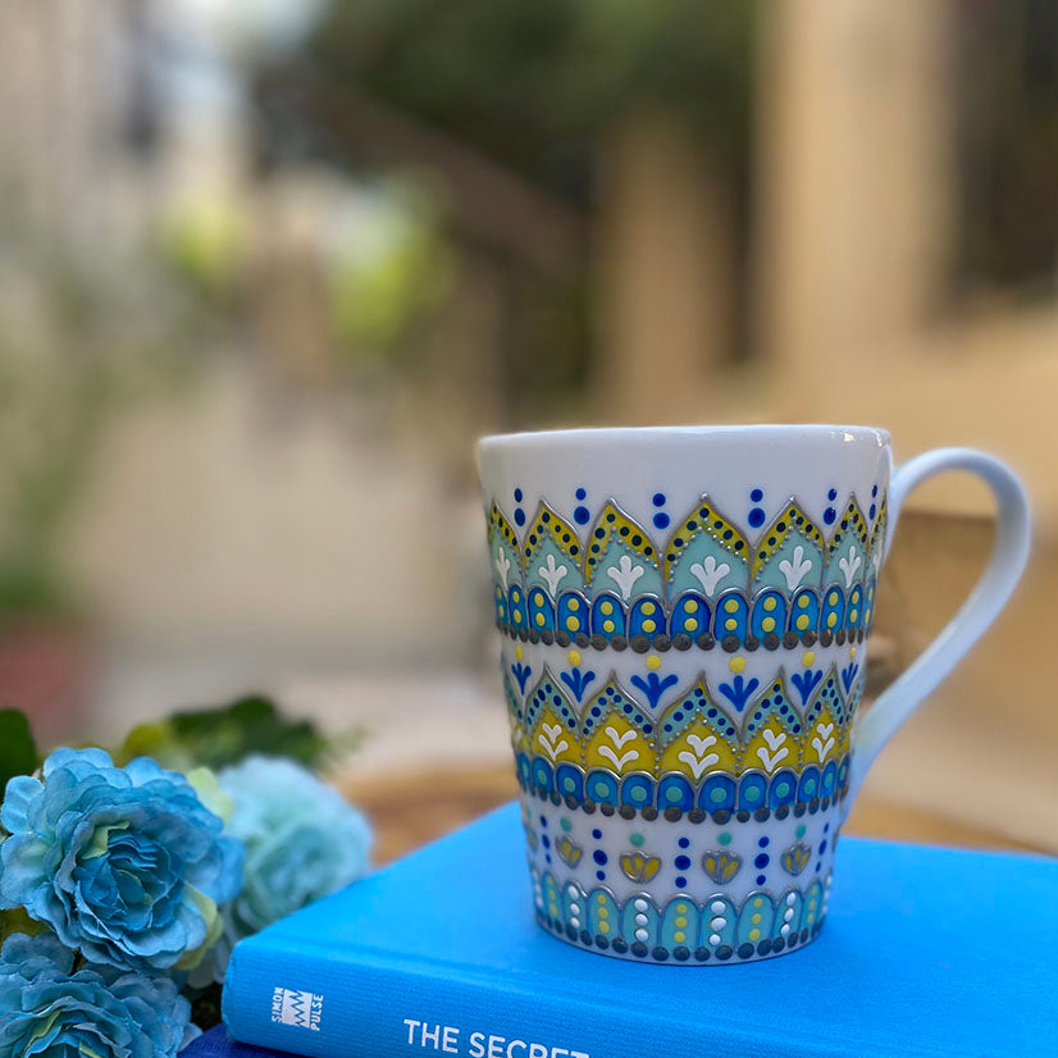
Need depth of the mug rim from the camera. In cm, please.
35.4 centimeters

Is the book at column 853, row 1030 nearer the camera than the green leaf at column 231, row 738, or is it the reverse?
The book

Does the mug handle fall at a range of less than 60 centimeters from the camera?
Yes

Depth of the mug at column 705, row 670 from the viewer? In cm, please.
36.4 centimeters

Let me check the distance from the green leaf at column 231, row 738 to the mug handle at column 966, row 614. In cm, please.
18.9 centimeters

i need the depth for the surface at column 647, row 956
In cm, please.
38.5 centimeters

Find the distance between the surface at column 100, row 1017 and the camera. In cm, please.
36.9 centimeters

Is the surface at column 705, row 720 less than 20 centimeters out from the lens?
No

